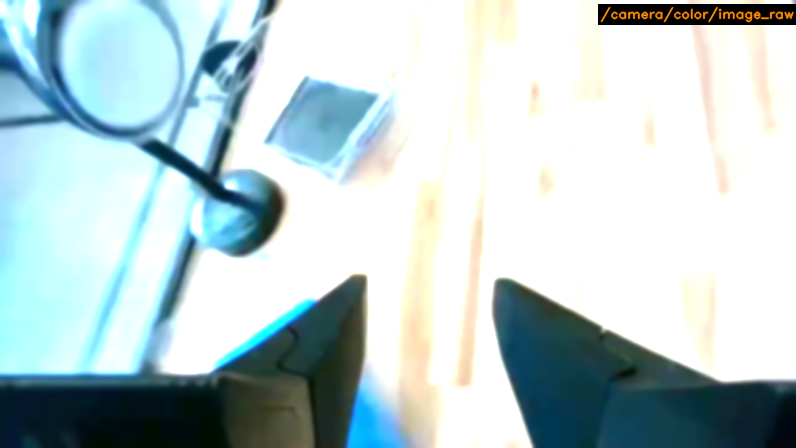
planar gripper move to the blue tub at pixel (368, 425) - 42 millimetres left; 258 millimetres down
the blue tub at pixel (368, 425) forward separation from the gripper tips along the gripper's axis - 204 millimetres
